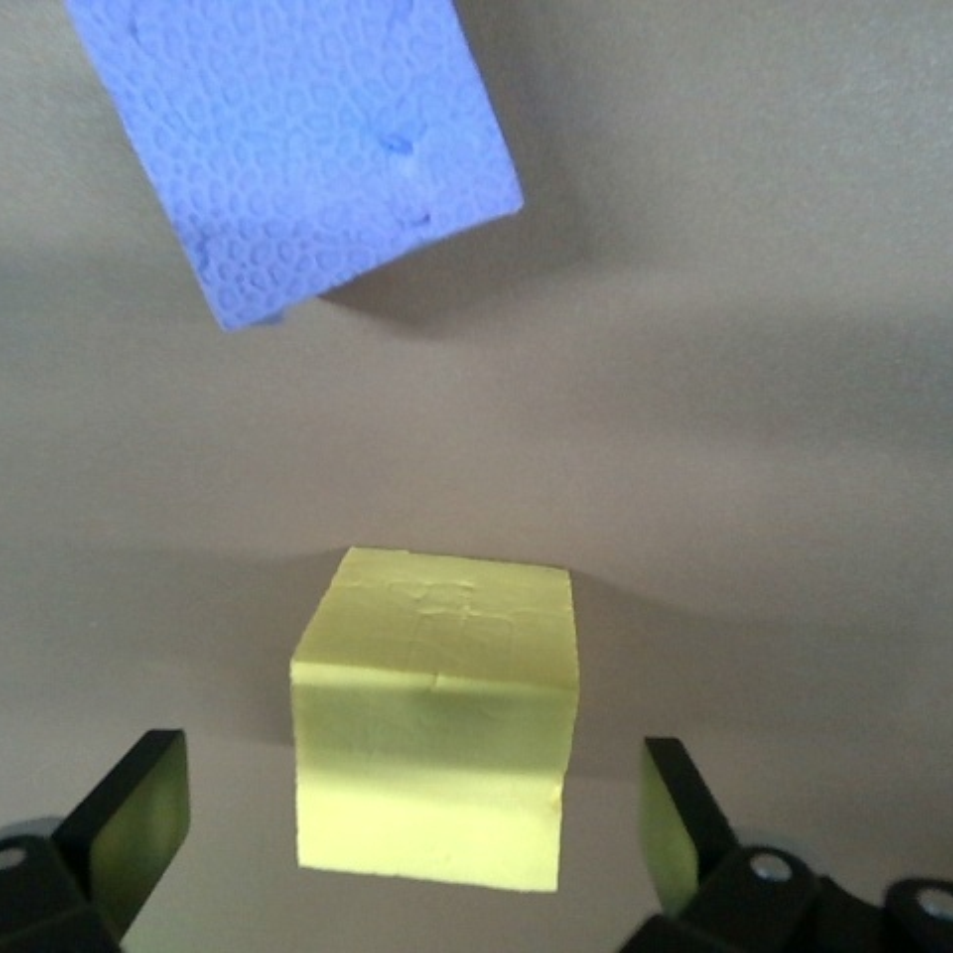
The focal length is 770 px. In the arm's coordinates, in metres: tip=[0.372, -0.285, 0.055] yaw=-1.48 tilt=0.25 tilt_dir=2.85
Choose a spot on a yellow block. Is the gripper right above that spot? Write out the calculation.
Yellow block: at (435, 745)
Where the gripper would land: (417, 762)
Offset right in the picture ≈ 0.004 m
Offset up in the picture ≈ 0.005 m
Picture right, in the arm's axes = (cos(yaw), sin(yaw)) = (cos(-1.48), sin(-1.48)) = (0.091, -0.996)
Picture up, in the arm's axes = (-sin(yaw), cos(yaw)) = (0.996, 0.091)
Move = offset right · picture right + offset up · picture up = 0.004 · (0.091, -0.996) + 0.005 · (0.996, 0.091) = (0.005, -0.004) m
New position = tip + move = (0.372, -0.285) + (0.005, -0.004) = (0.377, -0.289) m
Distance to move = √(0.005² + (-0.004)²) = 0.006 m
Lined up (within 0.02 m)? 0.006 < 0.02, so yes
